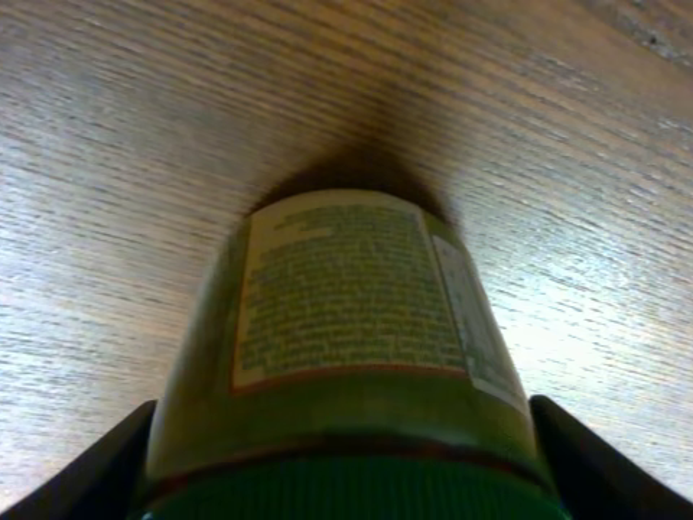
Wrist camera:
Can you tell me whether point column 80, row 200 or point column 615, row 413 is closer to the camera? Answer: Should be point column 80, row 200.
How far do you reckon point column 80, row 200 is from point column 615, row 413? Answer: Looks like 17.2 centimetres.
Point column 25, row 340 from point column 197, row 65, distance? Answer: About 9.2 centimetres apart.
